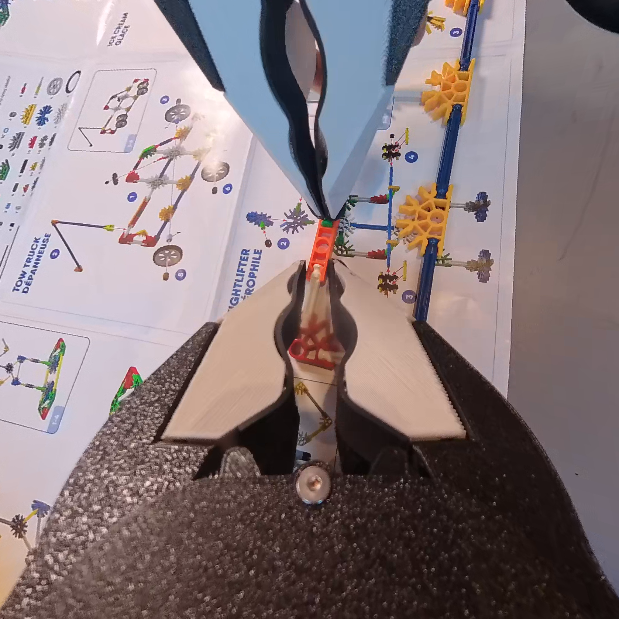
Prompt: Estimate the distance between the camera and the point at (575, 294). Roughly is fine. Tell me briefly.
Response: Looks like 5 inches.

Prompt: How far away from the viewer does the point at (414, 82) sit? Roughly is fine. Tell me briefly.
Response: Approximately 6 inches.

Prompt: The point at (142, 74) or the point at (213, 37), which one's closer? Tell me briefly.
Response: The point at (213, 37) is nearer.

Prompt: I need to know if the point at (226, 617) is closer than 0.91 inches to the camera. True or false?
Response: false

